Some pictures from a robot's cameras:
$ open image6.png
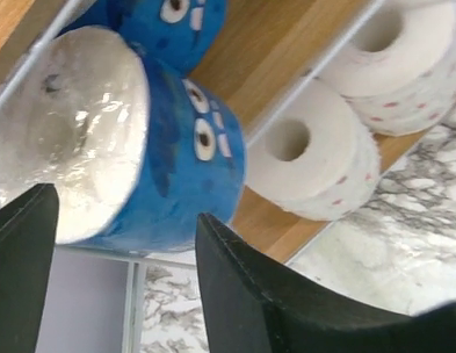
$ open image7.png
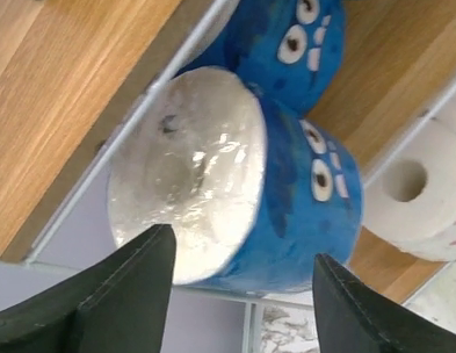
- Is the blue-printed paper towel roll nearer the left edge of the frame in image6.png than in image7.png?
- Yes.
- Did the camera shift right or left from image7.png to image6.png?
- Right.
